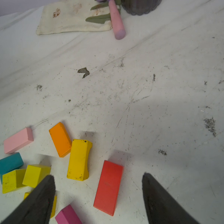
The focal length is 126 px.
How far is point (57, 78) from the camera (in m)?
0.314
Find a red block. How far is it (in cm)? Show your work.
Pixel: (108, 188)
Edge pixels: (98, 185), (118, 190)
Span in pixels = √((118 − 98)² + (190 − 185)²) = 21 px
Real span ≈ 3.0 cm
Distance from the camera = focal length × real span / span in pixels = 126 × 3.0 / 21 = 18.0 cm
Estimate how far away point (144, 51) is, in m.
0.274
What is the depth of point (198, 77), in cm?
22.7
